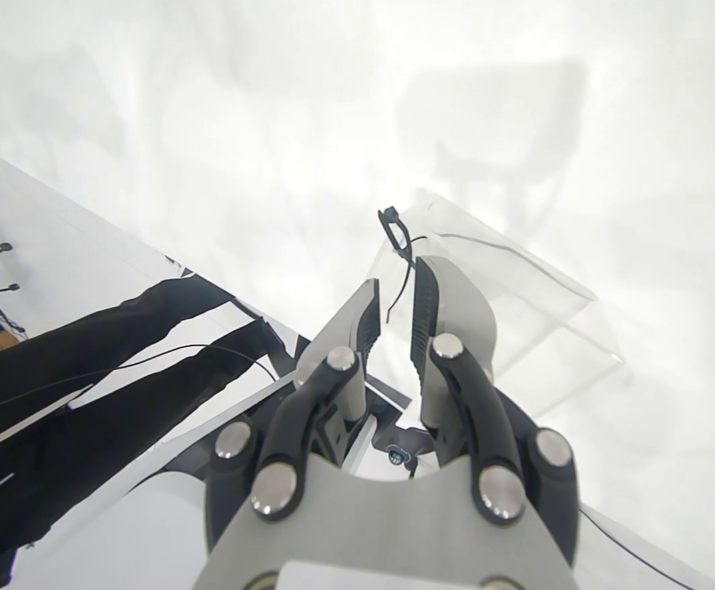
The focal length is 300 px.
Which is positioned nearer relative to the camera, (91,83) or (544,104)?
(544,104)

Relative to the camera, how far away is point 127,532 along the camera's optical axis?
29.3cm

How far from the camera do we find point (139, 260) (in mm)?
1695

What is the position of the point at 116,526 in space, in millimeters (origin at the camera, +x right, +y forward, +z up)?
(-206, 297, -199)

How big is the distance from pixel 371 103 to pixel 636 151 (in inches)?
4.20

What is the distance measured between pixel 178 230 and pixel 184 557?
10.66 inches

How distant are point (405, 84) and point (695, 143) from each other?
0.349ft

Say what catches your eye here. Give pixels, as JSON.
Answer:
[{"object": "clear plastic tray", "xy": [538, 296]}, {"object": "thin black zip tie", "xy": [398, 249]}]

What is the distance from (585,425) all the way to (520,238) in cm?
11.3

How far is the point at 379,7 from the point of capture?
111 mm

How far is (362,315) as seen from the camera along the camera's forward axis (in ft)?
0.343

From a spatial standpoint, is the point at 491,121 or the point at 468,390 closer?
the point at 468,390

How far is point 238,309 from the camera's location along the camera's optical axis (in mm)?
1494

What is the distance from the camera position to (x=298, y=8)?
127 mm

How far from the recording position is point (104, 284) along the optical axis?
2018 millimetres

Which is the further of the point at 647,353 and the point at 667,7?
the point at 647,353

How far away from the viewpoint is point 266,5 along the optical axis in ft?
0.437

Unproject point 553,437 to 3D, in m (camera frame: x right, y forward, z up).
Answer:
(0.044, 0.064, -0.032)
